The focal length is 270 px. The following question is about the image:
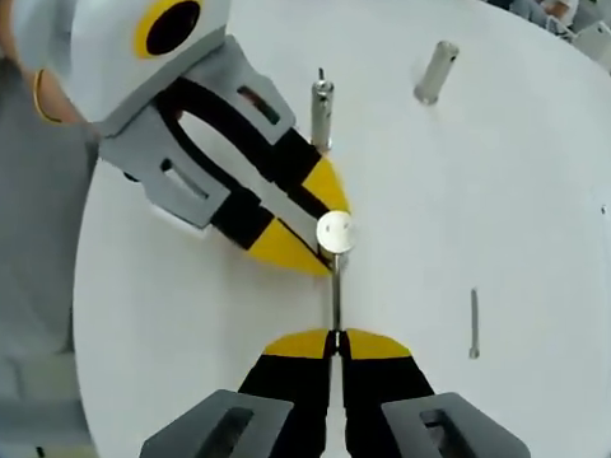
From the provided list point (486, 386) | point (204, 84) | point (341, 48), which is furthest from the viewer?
point (341, 48)

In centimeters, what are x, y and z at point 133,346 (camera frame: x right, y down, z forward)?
(-13.3, 9.1, 16.0)

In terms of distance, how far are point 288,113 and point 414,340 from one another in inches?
6.28

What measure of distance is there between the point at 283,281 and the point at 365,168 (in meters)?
0.103

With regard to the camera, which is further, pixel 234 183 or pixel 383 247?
pixel 383 247

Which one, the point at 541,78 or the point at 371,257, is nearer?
the point at 371,257

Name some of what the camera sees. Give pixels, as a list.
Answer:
- thin cotter pin [336, 294]

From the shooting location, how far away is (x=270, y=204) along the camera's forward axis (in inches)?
7.49

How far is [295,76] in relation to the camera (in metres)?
0.228

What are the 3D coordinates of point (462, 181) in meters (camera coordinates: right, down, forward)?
(0.129, -0.038, 0.193)

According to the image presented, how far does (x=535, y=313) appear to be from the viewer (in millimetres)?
157

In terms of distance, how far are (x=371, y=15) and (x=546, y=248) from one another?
34.6cm

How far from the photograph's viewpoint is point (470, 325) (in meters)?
0.160

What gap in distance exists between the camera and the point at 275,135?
0.124 m

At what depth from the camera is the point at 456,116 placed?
213 mm

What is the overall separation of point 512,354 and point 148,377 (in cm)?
27.9

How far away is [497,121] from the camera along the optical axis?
213 millimetres

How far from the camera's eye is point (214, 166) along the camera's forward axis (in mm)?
115
